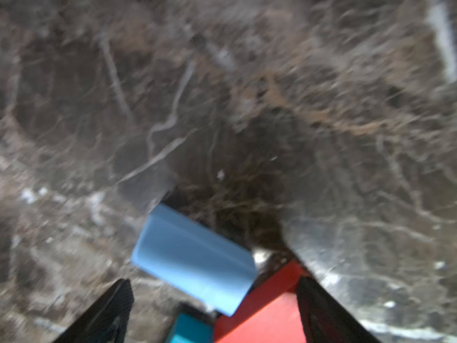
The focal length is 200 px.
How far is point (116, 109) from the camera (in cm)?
10.3
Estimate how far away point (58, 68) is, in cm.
10.2
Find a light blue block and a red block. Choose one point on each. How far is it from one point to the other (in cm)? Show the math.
Light blue block: at (179, 251), depth ≈ 9.7 cm
Red block: at (262, 330), depth ≈ 10.5 cm
Difference across the image ≈ 6.0 cm
Depth difference = 10.5 − 9.7 = 0.8 cm
Distance = √(difference across the image² + depth difference²) = √(6.0² + 0.8²) = 6.1 cm
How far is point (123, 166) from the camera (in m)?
0.109
